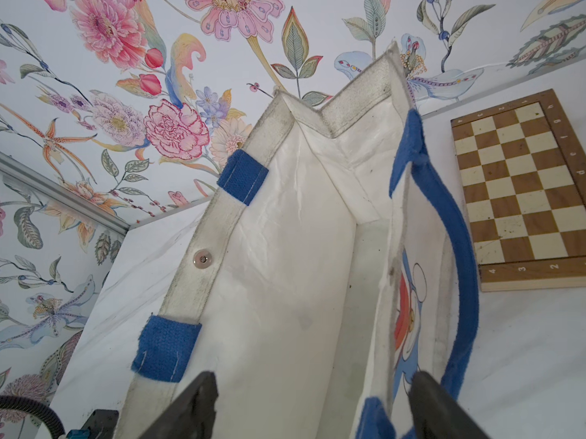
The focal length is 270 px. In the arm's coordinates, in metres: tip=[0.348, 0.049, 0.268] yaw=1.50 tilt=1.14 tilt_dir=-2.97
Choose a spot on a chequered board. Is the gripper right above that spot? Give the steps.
Chequered board: pixel (533, 189)
Going straight down, the gripper lands at: (427, 425)
Error right in the picture ≈ 0.166 m
Error up in the picture ≈ 0.202 m
Picture right, in the arm's axes = (cos(yaw), sin(yaw)) = (cos(1.50), sin(1.50)) = (0.071, 0.997)
Picture up, in the arm's axes = (-sin(yaw), cos(yaw)) = (-0.997, 0.071)
Move = error right · picture right + error up · picture up = 0.166 · (0.071, 0.997) + 0.202 · (-0.997, 0.071) = (-0.190, 0.180) m
New position = tip + move = (0.348, 0.049) + (-0.190, 0.180) = (0.158, 0.229) m
Length of the move = √((-0.190)² + 0.180²) = 0.262 m
Lined up (within 0.02 m)? 0.262 ≥ 0.02, so no
